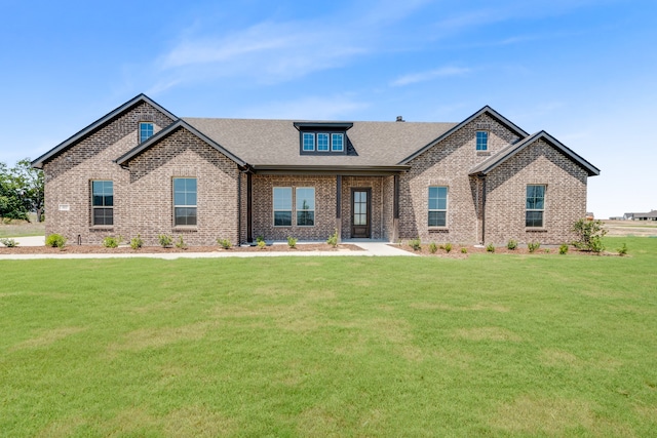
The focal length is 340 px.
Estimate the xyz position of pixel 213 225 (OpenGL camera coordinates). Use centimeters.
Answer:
(-491, -26, -1459)

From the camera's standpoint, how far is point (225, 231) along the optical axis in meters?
14.6

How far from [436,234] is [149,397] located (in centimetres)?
1516

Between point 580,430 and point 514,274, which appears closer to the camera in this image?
point 580,430

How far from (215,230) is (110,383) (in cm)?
1147

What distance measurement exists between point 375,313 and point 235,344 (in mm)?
2371

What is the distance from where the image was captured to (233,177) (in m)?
14.5

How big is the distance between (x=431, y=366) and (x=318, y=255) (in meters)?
8.43

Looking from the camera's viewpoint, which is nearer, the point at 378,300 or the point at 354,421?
the point at 354,421

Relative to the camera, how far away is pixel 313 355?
4094 mm

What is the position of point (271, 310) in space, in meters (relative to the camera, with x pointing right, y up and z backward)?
(-0.97, -1.56, -5.86)

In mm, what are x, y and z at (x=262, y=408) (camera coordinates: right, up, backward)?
(-586, -1681, -3033)

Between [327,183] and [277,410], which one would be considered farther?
[327,183]

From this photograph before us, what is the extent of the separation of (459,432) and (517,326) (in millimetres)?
2994

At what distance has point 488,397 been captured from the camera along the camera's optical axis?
10.7 ft

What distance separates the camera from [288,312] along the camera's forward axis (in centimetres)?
573

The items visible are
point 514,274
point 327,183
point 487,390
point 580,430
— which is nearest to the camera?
point 580,430

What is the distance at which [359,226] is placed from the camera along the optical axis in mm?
18125

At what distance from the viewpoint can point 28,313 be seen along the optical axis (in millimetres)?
5680

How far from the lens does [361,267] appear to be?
9.91 m

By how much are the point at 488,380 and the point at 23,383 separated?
15.7 feet

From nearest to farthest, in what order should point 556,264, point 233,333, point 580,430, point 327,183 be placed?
point 580,430 < point 233,333 < point 556,264 < point 327,183

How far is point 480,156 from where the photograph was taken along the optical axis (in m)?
16.8
